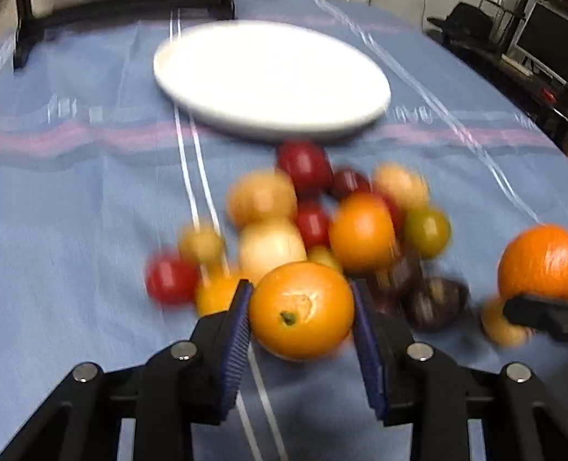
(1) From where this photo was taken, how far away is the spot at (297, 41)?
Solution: 40.0 cm.
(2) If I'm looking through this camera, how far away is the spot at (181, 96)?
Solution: 25.3 cm.
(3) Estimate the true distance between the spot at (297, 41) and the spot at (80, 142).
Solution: 31.0 cm.
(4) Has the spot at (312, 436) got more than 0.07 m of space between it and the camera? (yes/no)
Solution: Yes.
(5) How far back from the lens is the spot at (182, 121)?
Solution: 28.3 cm.
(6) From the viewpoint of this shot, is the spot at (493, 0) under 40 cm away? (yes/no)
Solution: No.
